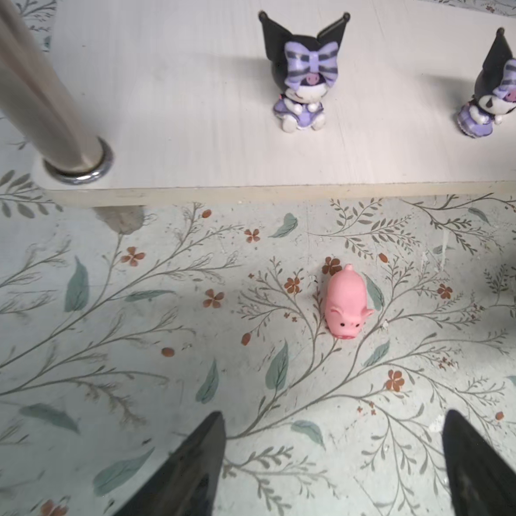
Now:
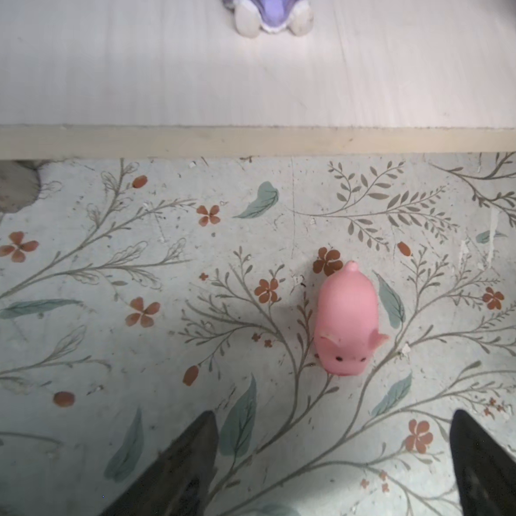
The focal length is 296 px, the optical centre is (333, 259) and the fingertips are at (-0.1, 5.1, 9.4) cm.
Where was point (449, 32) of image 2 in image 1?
[406, 123]
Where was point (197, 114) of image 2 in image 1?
[263, 179]
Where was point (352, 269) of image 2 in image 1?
[348, 269]
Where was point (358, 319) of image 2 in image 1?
[354, 300]
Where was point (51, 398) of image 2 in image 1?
[160, 351]
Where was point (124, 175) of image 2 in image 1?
[196, 209]
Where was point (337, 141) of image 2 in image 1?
[340, 191]
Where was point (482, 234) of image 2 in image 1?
[437, 247]
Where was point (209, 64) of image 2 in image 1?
[268, 150]
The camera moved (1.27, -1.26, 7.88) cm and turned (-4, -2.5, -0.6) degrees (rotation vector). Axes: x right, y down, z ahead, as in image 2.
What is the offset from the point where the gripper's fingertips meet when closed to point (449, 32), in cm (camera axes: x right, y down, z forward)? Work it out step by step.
In image 1: (406, 123)
Lens distortion: small
Without the rotation = (406, 123) rotated by (4, 2.5, 0.6) degrees = (424, 96)
Disparity in y = 96 − 32 = 64 px
Pixels from centre = 96 − 259 = -163 px
Depth = (focal length × move down − pixels from centre × move ahead) / disparity = (296 × (-1.26) − (-163) × 7.88) / 64 = (-372.96 − (-1284.44)) / 64 = 911.48 / 64 = 14.2 cm
Right of the camera ≈ 5.6 cm
Down from the camera ≈ -10.2 cm
From the fingertips = (right, down, depth) − fingertips = (5.6, -10.2, 14.2) − (-0.1, 5.1, 9.4) = (5.7, -15.3, 4.8) cm
Is that point where the fingertips would close? no
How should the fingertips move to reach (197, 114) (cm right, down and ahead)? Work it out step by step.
In image 1: (263, 179)
Lens distortion: small
Without the rotation = (263, 179) rotated by (4, 2.5, 0.6) degrees = (276, 157)
Disparity in x = 276 − 197 = 79 px
Pixels from centre = 276 − 333 = -57 px
Depth = (focal length × move right − pixels from centre × move ahead) / disparity = (296 × 1.27 − (-57) × 7.88) / 79 = (375.92 − (-449.16)) / 79 = 825.08 / 79 = 10.4 cm
Right of the camera ≈ -4.8 cm
Down from the camera ≈ -4.8 cm
From the fingertips = (right, down, depth) − fingertips = (-4.8, -4.8, 10.4) − (-0.1, 5.1, 9.4) = (-4.7, -9.9, 1.0) cm
Is that point where the fingertips would close? no
